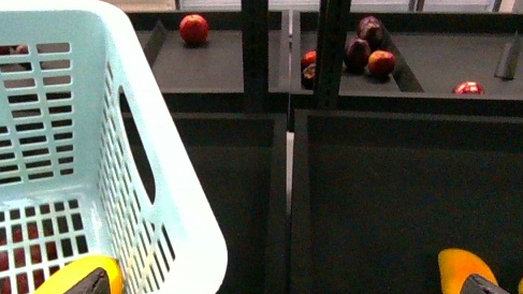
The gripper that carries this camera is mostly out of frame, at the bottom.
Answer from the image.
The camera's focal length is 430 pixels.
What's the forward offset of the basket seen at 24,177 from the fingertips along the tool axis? 11.7 in
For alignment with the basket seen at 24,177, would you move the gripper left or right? Left
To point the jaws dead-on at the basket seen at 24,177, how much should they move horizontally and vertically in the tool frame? Left by 9.2 in, down by 5.2 in
